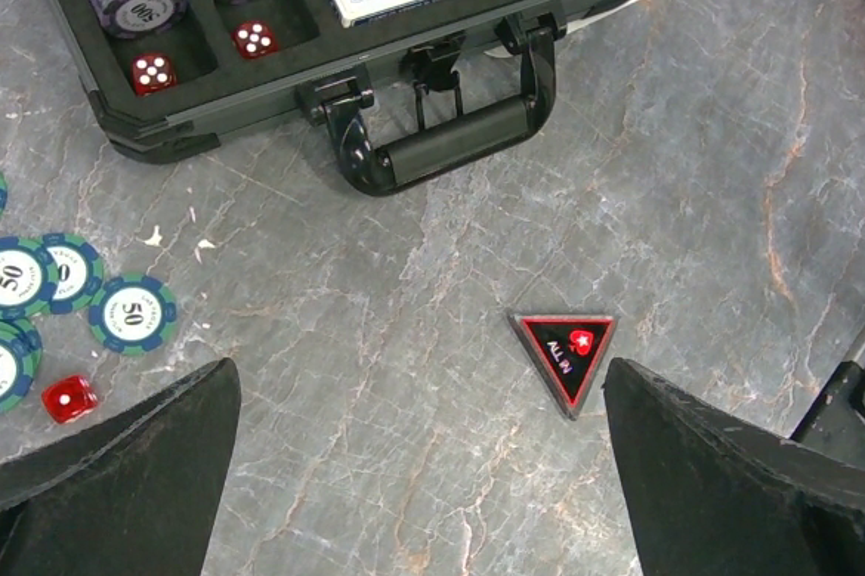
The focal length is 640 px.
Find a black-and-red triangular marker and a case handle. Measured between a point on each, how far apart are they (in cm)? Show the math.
Black-and-red triangular marker: pixel (565, 340), depth ≈ 36.8 cm
Case handle: pixel (386, 167), depth ≈ 34.0 cm
Difference across the image ≈ 13.8 cm
Depth difference = 36.8 - 34.0 = 2.8 cm
Distance = √(difference across the image² + depth difference²) = √(13.8² + 2.8²) = 14.1 cm
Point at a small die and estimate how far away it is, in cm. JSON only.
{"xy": [252, 37], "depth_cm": 30.6}
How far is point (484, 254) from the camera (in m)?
0.371
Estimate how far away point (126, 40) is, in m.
0.301
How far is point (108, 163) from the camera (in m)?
0.325
